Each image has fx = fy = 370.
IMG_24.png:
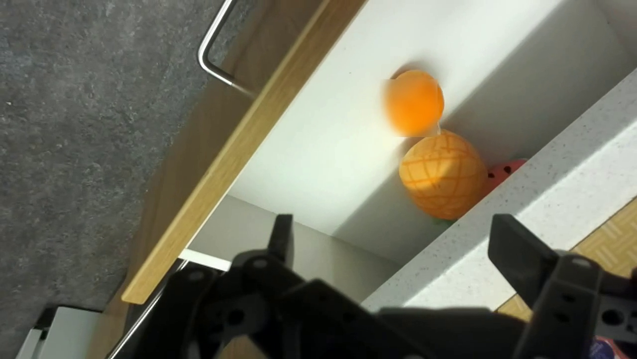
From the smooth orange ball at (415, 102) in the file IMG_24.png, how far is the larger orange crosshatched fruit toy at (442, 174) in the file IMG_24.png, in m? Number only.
0.072
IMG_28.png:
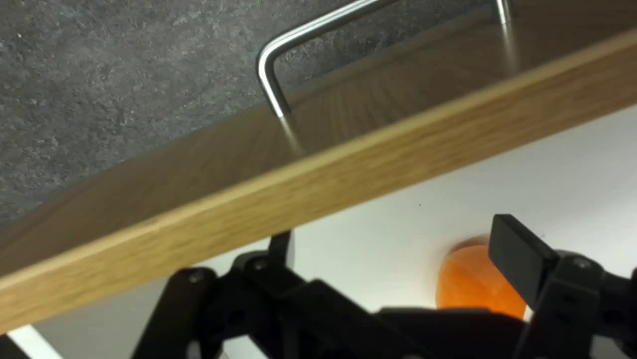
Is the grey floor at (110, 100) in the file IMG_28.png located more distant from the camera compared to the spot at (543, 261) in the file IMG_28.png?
Yes.
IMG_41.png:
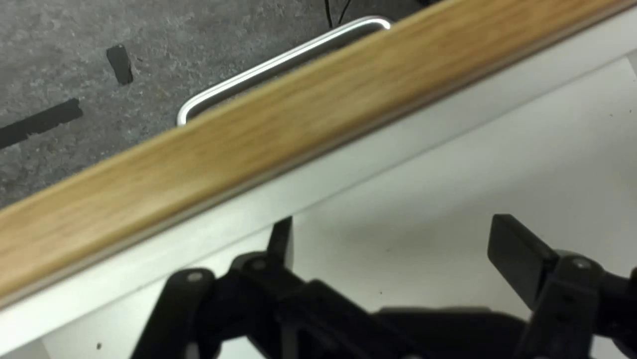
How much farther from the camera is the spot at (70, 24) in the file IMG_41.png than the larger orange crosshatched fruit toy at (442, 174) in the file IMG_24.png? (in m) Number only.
0.582
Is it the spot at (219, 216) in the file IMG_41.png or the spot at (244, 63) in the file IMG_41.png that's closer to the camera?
spot at (219, 216) in the file IMG_41.png
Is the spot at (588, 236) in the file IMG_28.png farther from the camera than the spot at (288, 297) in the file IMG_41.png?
Yes.
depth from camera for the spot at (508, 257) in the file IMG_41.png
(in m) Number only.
0.143
